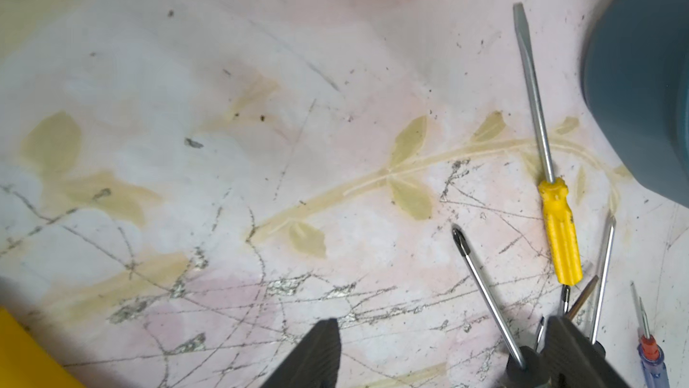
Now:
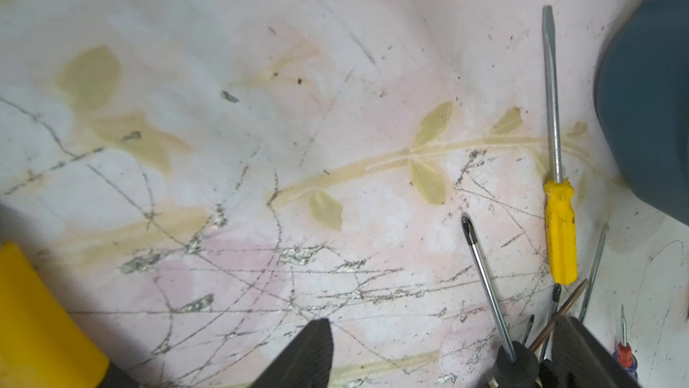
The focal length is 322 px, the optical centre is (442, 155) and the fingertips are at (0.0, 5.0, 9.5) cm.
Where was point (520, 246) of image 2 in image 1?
[520, 250]
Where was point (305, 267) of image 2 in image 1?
[294, 296]
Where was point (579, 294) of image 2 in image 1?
[591, 291]
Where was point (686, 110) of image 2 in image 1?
[672, 98]
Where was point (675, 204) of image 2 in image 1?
[679, 192]
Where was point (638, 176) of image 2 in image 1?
[638, 166]
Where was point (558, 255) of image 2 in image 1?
[560, 256]
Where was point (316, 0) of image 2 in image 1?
[269, 36]
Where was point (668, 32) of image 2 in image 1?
[649, 15]
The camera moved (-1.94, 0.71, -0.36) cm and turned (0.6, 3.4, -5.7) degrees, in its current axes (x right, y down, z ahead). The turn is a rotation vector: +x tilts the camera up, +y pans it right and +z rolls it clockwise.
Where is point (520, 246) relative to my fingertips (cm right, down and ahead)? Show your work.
Same point in image 1: (520, 250)
Lens distortion: small
Corrected for the turn = (520, 250) rotated by (-0.6, -3.4, 5.7) degrees = (490, 259)
Disparity in x = 490 - 520 = -30 px
Pixels from centre = 490 - 442 = 48 px
Depth = (focal length * move right - pixels from centre * move ahead) / disparity = (322 * (-1.94) - 48 * (-0.36)) / (-30) = (-624.68 - (-17.28)) / (-30) = -607.4 / (-30) = 20.2 cm
Right of the camera ~ 4.9 cm
Down from the camera ~ 5.4 cm
From the fingertips = (right, down, depth) - fingertips = (4.9, 5.4, 20.2) - (0.0, 5.0, 9.5) = (4.9, 0.4, 10.7) cm
Would the fingertips close on that exact spot? no
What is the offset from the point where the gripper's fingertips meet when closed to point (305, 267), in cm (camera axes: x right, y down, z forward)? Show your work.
Same point in image 1: (294, 296)
Lens distortion: small
Corrected for the turn = (294, 296) rotated by (-0.6, -3.4, 5.7) degrees = (255, 288)
Disparity in x = 255 - 305 = -50 px
Pixels from centre = 255 - 442 = -187 px
Depth = (focal length * move right - pixels from centre * move ahead) / disparity = (322 * (-1.94) - (-187) * (-0.36)) / (-50) = (-624.68 - 67.32) / (-50) = -692 / (-50) = 13.8 cm
Right of the camera ~ -5.9 cm
Down from the camera ~ 4.5 cm
From the fingertips = (right, down, depth) - fingertips = (-5.9, 4.5, 13.8) - (0.0, 5.0, 9.5) = (-5.9, -0.5, 4.3) cm
Would the fingertips close on that exact spot? no
